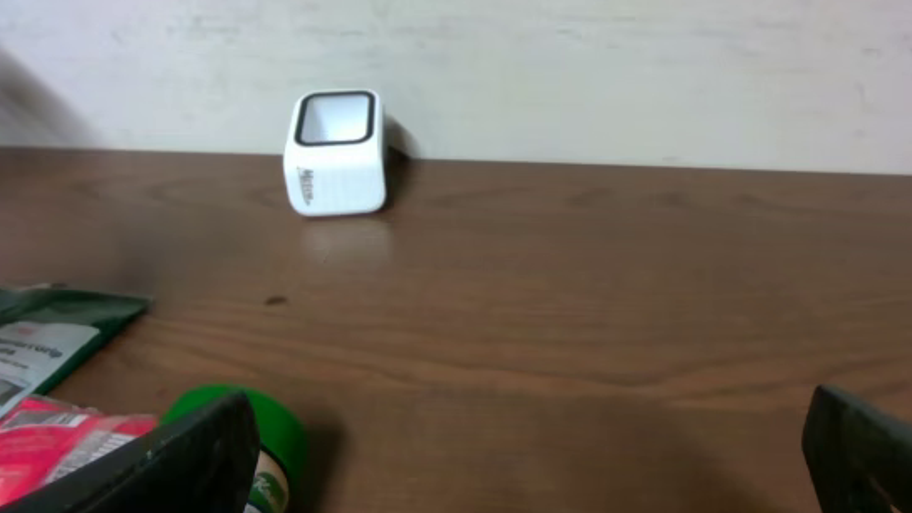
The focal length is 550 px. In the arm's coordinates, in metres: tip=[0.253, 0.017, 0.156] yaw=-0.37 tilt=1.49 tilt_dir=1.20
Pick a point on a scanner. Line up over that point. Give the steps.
Scanner: pixel (341, 153)
Going straight down, the gripper lands: below the image
Gap right in the image ≈ -0.169 m
Gap up in the image ≈ 0.394 m
Image right, in the arm's axes = (cos(yaw), sin(yaw)) = (cos(-0.37), sin(-0.37)) = (0.932, -0.362)
Image up, in the arm's axes = (-sin(yaw), cos(yaw)) = (0.362, 0.932)
Move = gap right × image right + gap up × image up = -0.169 × (0.932, -0.362) + 0.394 × (0.362, 0.932) = (-0.015, 0.428) m
Target = tip + move = (0.253, 0.017) + (-0.015, 0.428) = (0.238, 0.445) m
Distance to move = √((-0.015)² + 0.428²) = 0.428 m
Lined up to begin with (within 0.02 m)? 0.428 ≥ 0.02, so no
